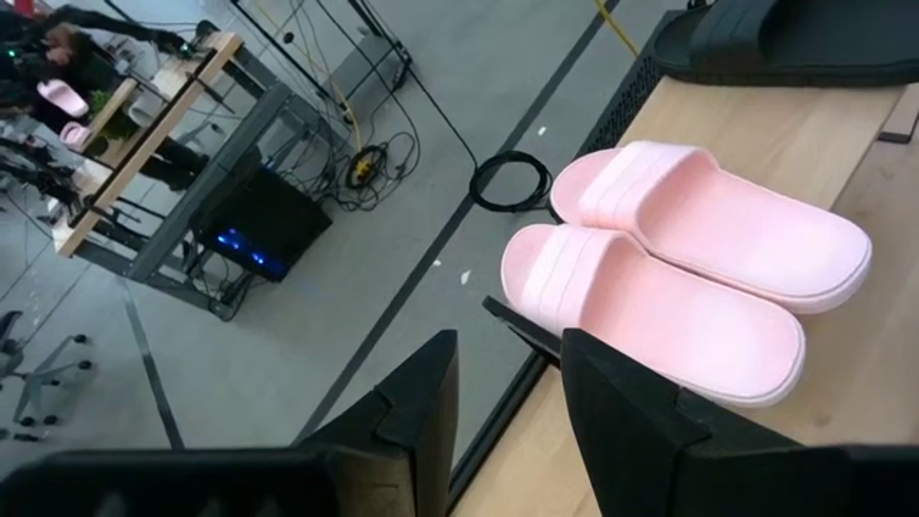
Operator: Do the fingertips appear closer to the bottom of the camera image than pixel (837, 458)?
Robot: No.
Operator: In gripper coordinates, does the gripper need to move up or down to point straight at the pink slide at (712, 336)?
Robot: Go down.
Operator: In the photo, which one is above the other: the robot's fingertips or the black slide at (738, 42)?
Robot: In the photo, the black slide at (738, 42) is above the robot's fingertips.
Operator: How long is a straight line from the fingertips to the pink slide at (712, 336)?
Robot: Distance is 269 mm.
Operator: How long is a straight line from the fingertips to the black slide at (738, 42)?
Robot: Distance is 437 mm.
